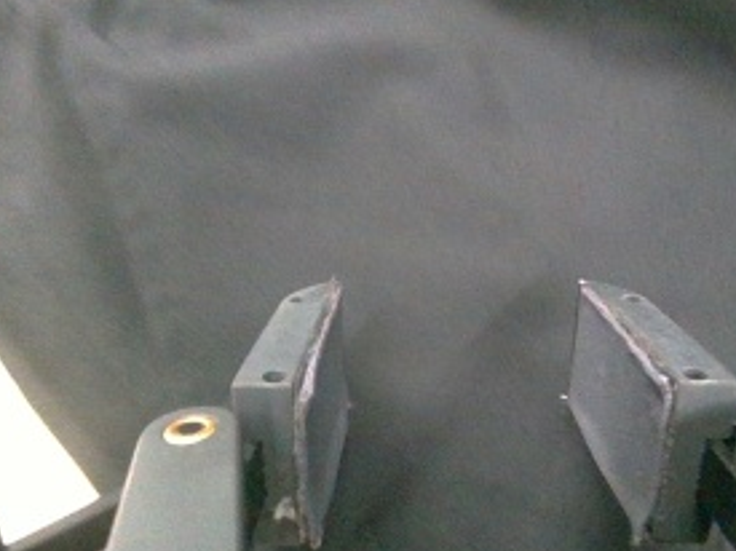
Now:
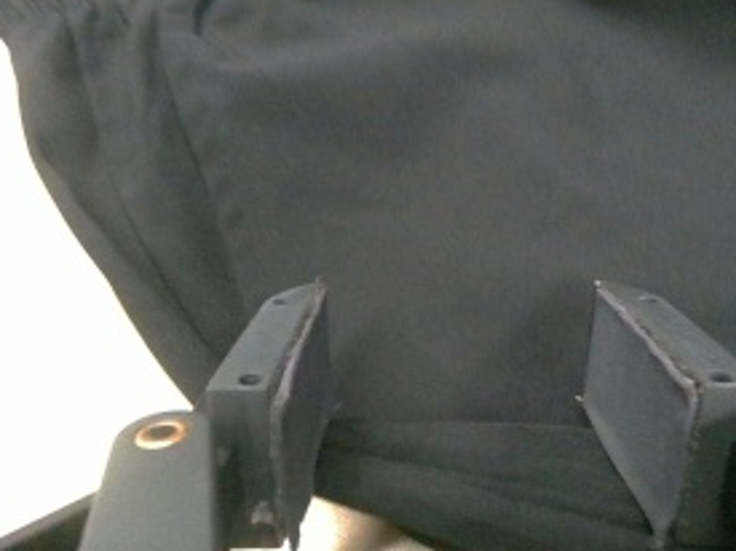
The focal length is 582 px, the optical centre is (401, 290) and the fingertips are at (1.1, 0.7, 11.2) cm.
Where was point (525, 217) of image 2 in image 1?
[447, 225]
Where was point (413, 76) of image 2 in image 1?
[323, 76]
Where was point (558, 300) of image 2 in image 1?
[498, 302]
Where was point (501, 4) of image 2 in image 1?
[408, 4]
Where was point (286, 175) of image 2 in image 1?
[192, 176]
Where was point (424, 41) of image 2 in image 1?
[333, 41]
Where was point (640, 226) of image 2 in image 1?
[555, 231]
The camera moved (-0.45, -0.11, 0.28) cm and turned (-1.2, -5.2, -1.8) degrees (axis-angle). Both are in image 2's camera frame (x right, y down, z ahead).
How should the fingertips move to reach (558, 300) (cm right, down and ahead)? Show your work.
Same point in image 1: (498, 302)
Lens distortion: small
With the camera's turn undone = (498, 302) rotated by (1.2, 5.2, 1.8) degrees = (553, 294)
Disparity in y = 294 - 300 = -6 px, too small to triangulate
Estimated depth ≈ 11.1 cm
Right of the camera = (x - centre x) * depth / focal length = (558 - 401) * 11.1 / 582 = 3.0 cm
Down from the camera = (y - centre y) * depth / focal length = (300 - 290) * 11.1 / 582 = 0.2 cm
From the fingertips = (right, down, depth) - fingertips = (3.0, 0.2, 11.1) - (1.1, 0.7, 11.2) = (1.9, -0.5, -0.1) cm
Between the fingers? yes
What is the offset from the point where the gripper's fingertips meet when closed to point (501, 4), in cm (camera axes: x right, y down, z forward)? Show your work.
Same point in image 1: (408, 4)
Lens distortion: too large to triangulate
Estimated depth ≈ 16.3 cm
Right of the camera = (x - centre x) * depth / focal length = (501 - 401) * 16.3 / 582 = 2.8 cm
Down from the camera = (y - centre y) * depth / focal length = (4 - 290) * 16.3 / 582 = -8.0 cm
From the fingertips = (right, down, depth) - fingertips = (2.8, -8.0, 16.3) - (1.1, 0.7, 11.2) = (1.7, -8.7, 5.1) cm
Between the fingers? no
